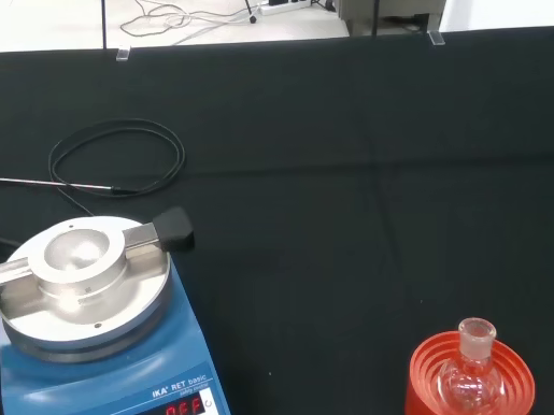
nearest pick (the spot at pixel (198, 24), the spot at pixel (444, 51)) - the spot at pixel (444, 51)
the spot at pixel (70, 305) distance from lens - 52.0 centimetres
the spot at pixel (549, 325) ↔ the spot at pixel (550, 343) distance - 2.2 centimetres
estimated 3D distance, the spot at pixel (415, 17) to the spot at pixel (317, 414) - 233.1 centimetres
